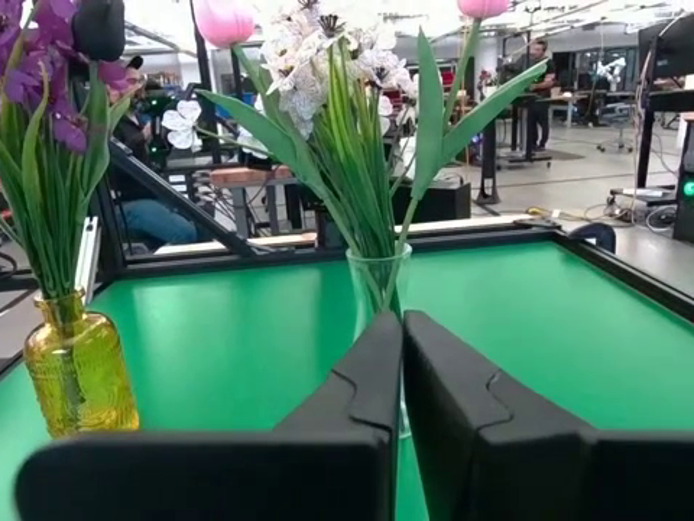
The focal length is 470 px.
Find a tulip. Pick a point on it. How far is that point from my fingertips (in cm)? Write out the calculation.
Where the fingertips would meet: pixel (391, 336), depth ≈ 10.9 cm
Tulip: pixel (224, 20), depth ≈ 25.5 cm
Ahead = object depth − fingertip depth = 25.5 − 10.9 = 14.6 cm
Right of the fingertips ≈ -7.7 cm
Down from the fingertips ≈ -14.7 cm
Distance = √(ahead² + right² + down²) = √(14.6² + (-7.7)² + (-14.7)²) = 22.1 cm
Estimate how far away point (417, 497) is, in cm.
30.0
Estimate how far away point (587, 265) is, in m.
0.642
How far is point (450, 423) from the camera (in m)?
0.069
